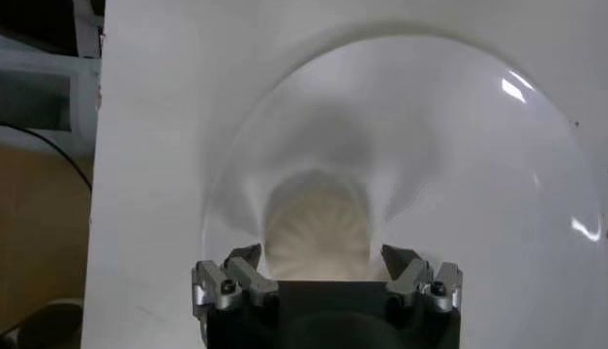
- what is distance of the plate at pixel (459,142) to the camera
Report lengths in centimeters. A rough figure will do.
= 26
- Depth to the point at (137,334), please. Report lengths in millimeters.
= 241
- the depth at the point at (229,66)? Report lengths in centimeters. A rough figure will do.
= 25
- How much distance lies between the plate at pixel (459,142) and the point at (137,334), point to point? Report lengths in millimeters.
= 297
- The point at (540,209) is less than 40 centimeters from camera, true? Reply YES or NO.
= YES.
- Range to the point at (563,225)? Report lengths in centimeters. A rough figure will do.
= 27
